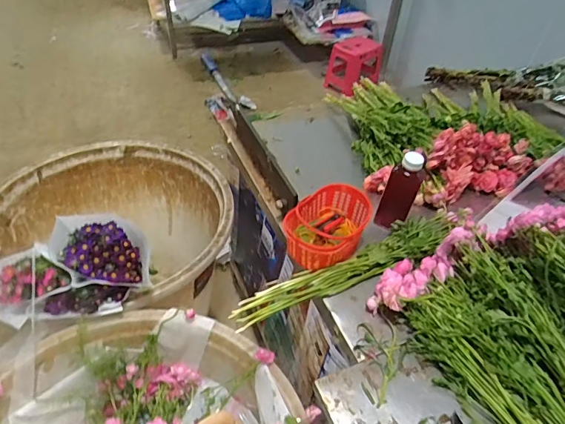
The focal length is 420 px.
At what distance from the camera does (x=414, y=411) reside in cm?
69.1

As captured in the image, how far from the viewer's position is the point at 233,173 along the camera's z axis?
1.353 meters

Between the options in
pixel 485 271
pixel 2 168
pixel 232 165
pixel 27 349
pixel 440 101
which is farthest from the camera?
pixel 2 168

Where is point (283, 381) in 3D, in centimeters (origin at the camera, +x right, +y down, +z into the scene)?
(0.2, 37.4, 92.1)

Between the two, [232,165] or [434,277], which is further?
[232,165]

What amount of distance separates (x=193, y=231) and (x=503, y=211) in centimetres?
109.8

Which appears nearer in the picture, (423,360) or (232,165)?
(423,360)

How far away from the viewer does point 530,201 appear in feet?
3.728

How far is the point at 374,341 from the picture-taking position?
0.782 meters

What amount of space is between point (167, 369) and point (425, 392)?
0.663 meters

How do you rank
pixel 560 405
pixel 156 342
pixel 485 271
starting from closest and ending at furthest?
pixel 560 405 → pixel 485 271 → pixel 156 342

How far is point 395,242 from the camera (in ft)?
2.932

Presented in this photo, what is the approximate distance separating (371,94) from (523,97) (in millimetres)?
652

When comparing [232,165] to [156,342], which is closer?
[156,342]

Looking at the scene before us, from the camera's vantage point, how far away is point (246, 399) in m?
1.027

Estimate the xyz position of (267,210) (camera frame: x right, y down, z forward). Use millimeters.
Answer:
(-38, -3, 1038)

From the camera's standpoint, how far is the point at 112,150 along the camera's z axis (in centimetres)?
154.7

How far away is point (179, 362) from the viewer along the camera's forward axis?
1.080 m

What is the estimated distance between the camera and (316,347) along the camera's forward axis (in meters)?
0.948

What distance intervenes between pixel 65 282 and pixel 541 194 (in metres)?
1.250

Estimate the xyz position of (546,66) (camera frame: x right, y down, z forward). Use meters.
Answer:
(1.063, -0.586, 1.679)

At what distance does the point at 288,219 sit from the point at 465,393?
44.5 cm

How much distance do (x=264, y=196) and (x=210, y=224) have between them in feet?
1.660
